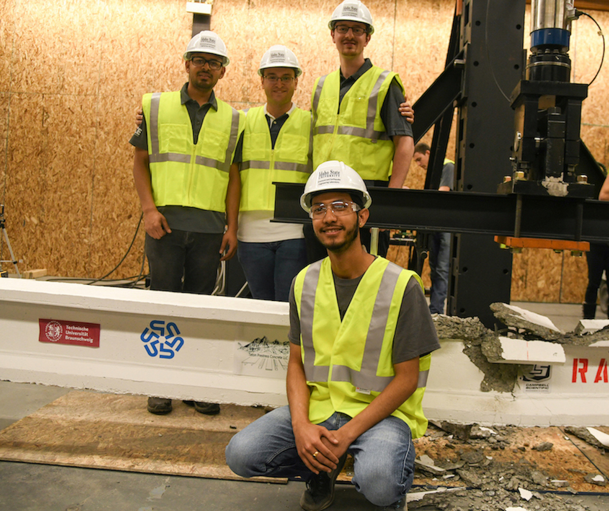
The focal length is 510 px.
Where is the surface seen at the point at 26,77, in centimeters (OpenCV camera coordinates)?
(-432, -277, 799)

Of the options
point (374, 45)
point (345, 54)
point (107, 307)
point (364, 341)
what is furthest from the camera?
point (374, 45)

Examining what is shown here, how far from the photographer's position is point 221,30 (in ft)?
25.9

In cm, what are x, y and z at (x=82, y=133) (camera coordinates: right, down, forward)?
(-344, -190, 798)

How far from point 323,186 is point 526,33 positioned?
25.8ft

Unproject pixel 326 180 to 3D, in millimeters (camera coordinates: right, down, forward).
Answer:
(89, -302, 2070)

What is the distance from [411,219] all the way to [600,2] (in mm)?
7484

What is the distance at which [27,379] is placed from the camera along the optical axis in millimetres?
2535

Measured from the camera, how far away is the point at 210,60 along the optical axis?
3.14m

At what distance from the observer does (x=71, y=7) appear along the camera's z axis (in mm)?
7879

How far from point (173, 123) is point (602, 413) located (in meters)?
2.80

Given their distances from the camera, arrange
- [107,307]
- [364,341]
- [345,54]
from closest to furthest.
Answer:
[364,341] → [107,307] → [345,54]

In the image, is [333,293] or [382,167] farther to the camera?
[382,167]

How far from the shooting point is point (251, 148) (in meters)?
3.24

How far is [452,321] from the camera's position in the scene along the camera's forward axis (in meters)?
2.46

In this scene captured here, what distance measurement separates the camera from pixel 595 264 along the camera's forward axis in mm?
5750

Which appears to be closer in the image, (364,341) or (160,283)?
(364,341)

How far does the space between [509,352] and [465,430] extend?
817 millimetres

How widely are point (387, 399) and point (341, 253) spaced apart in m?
0.59

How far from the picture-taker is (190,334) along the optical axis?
8.18ft

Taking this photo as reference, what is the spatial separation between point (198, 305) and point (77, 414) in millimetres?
1303

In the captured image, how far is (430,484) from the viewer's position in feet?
8.01

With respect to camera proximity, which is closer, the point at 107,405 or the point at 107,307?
the point at 107,307
